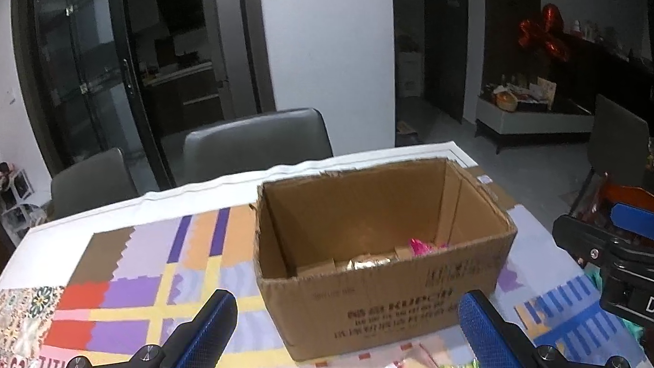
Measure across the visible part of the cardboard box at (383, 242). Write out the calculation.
Physical size: about 19.7 cm
Edges: (370, 168), (401, 339)
Size in pixels = sqrt((401 - 370)^2 + (339 - 168)^2) = 174 px
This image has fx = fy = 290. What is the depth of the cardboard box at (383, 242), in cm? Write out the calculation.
Depth = focal length * physical size / size in pixels = 290 * 19.7 / 174 = 32.8 cm
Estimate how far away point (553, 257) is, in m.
0.382
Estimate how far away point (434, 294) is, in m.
0.255
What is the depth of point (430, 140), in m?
2.391
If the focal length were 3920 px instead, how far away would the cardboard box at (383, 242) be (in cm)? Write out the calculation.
Depth = focal length * physical size / size in pixels = 3920 * 19.7 / 174 = 443.8 cm
